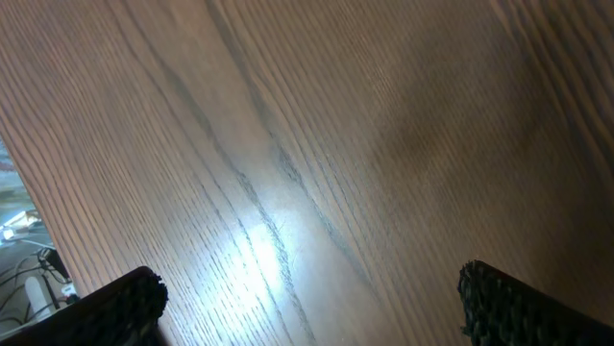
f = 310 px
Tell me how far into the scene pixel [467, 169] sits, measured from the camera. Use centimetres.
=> 23.5 cm
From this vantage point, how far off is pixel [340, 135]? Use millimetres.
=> 253 mm
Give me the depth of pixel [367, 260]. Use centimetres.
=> 25.3 cm
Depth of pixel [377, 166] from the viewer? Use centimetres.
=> 24.9 cm
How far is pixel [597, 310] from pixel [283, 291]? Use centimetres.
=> 23.4 cm
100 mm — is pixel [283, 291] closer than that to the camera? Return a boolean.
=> false
